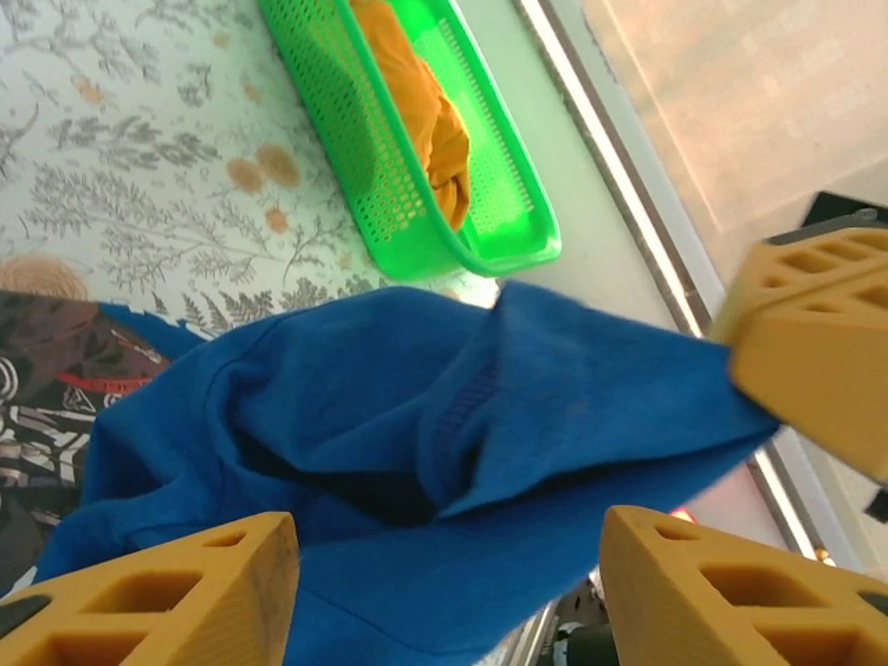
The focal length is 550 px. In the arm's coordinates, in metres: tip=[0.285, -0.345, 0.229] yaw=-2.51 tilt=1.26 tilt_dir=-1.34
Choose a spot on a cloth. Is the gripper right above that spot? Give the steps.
Cloth: pixel (448, 444)
Going straight down, the gripper lands at: (16, 643)
Offset right in the picture: about 0.016 m
Offset up in the picture: about 0.027 m
Picture right, in the arm's axes = (cos(yaw), sin(yaw)) = (cos(-2.51), sin(-2.51)) = (-0.807, -0.590)
Picture up, in the arm's axes = (-sin(yaw), cos(yaw)) = (0.590, -0.807)
Move = offset right * picture right + offset up * picture up = 0.016 * (-0.807, -0.590) + 0.027 * (0.590, -0.807) = (0.003, -0.031) m
Target = tip + move = (0.285, -0.345) + (0.003, -0.031) = (0.288, -0.376) m
Length of the move = sqrt(0.003^2 + (-0.031)^2) = 0.031 m
Lined up (within 0.02 m)? 0.031 >= 0.02, so no
